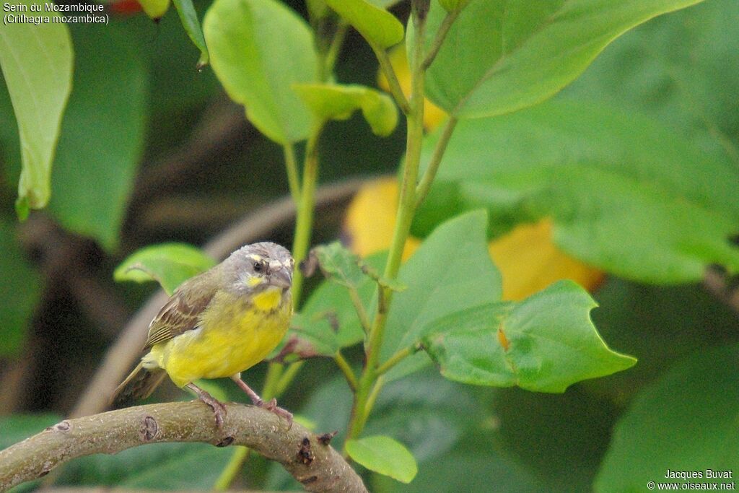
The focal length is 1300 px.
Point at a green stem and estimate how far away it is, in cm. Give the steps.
Position in the image: (398, 234)
Endpoints: (353, 437), (424, 18)
Size in the image = sqrt((424 - 353)^2 + (437 - 18)^2) = 425 px
Physical size: about 17.6 cm
Distance = focal length * physical size / size in the image = 1300 * 17.6 / 425 = 53.8 cm
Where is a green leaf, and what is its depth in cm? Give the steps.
Position in the image: (102, 132)
Endpoints: (89, 234), (113, 26)
Size in the image = sqrt((113 - 89)^2 + (234 - 26)^2) = 209 px
Physical size: about 13.3 cm
Distance = focal length * physical size / size in the image = 1300 * 13.3 / 209 = 82.7 cm
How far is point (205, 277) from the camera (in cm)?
62.9
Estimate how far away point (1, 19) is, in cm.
53.6
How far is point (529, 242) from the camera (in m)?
0.772
